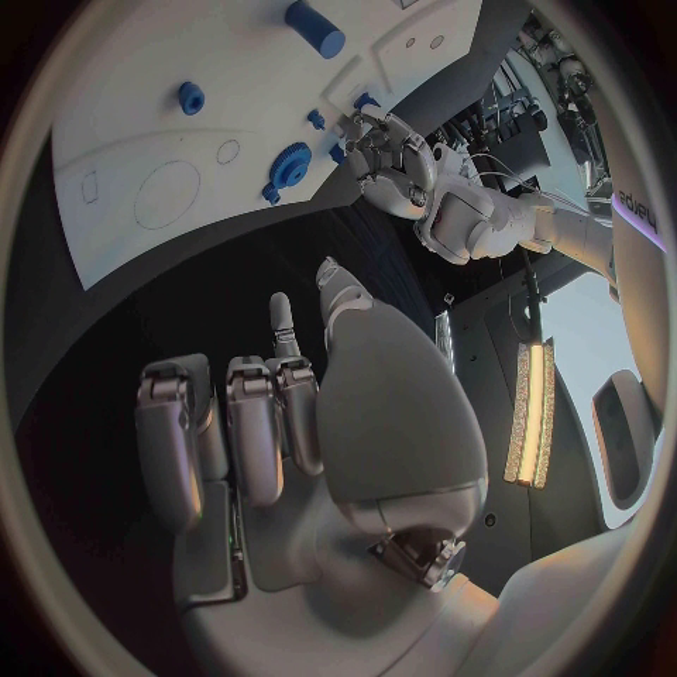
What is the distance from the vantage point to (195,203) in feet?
0.479

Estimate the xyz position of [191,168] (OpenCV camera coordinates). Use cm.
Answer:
(-12.0, -11.5, 10.9)

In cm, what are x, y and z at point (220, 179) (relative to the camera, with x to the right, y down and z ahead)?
(-11.5, -13.0, 14.9)

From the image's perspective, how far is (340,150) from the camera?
0.251 metres

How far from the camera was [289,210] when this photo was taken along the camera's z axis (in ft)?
1.209

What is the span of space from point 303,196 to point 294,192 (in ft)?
0.158

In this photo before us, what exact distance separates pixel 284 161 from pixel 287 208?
17.1 cm

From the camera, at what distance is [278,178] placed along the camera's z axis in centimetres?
20.6

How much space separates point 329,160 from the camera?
276 mm

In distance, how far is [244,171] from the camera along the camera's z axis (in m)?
0.167

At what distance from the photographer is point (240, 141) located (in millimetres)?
127

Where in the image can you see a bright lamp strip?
(533,412)

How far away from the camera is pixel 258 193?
0.733ft
